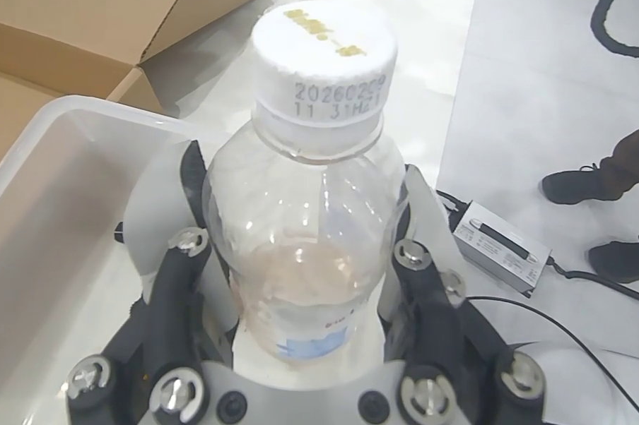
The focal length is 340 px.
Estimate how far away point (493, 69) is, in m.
1.331
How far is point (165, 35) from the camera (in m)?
0.229
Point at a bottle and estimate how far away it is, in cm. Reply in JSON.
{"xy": [301, 191], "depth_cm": 9.4}
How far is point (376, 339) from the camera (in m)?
0.205
